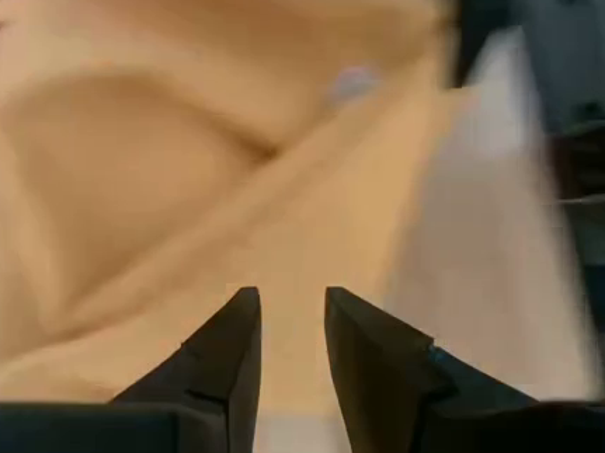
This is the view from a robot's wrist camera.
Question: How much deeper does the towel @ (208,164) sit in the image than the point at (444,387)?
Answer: approximately 141mm

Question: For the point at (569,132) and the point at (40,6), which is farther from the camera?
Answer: the point at (569,132)

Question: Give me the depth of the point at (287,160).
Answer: approximately 204mm

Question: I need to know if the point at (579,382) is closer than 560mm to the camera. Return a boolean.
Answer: true

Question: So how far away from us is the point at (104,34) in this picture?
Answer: approximately 199mm

